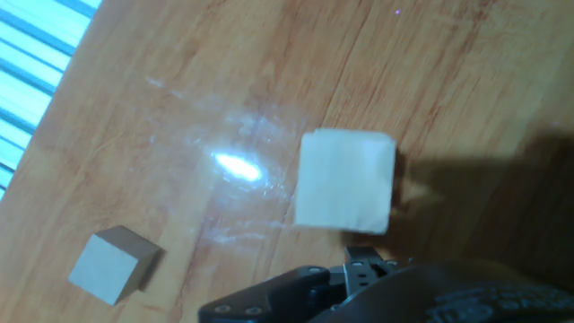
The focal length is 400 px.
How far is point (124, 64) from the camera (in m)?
0.42
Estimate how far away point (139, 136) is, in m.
0.41
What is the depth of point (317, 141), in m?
0.21
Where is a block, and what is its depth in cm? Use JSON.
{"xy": [118, 255], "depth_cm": 36.3}
